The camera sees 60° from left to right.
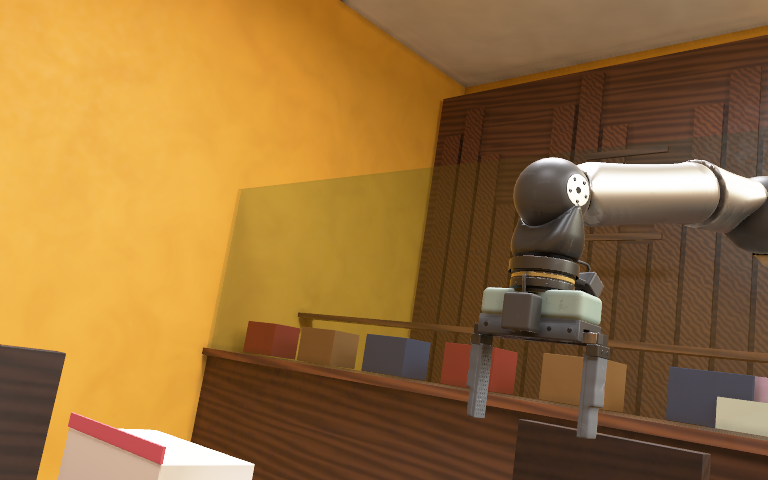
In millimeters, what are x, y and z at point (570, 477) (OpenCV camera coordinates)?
(409, 521, 1467)

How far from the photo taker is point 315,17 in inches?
178.80

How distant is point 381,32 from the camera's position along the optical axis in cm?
503.0

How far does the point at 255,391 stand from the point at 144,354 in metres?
0.642

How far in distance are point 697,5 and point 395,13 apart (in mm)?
1972

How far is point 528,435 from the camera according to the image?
155.6cm

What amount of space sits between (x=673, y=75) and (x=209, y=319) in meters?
3.233

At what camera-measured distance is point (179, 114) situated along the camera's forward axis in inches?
148.45

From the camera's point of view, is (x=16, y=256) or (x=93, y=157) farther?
(x=93, y=157)

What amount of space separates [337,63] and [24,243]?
7.894 ft

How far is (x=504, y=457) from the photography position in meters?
2.479

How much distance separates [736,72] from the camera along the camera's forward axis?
3948 millimetres

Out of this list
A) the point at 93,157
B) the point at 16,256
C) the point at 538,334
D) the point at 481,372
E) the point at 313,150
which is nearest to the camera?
the point at 538,334

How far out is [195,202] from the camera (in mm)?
3837

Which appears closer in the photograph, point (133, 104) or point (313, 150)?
point (133, 104)

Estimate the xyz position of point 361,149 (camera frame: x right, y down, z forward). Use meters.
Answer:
(-0.163, -0.656, 4.851)

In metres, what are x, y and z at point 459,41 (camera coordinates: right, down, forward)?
(0.568, -1.494, 5.035)

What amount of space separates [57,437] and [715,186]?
3.325 m

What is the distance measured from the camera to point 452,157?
206.98 inches

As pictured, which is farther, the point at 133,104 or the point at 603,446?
the point at 133,104

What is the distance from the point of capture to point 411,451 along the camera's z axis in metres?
2.763

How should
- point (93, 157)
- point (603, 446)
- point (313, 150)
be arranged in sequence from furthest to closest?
point (313, 150) → point (93, 157) → point (603, 446)

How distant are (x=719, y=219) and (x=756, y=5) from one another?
3996 millimetres
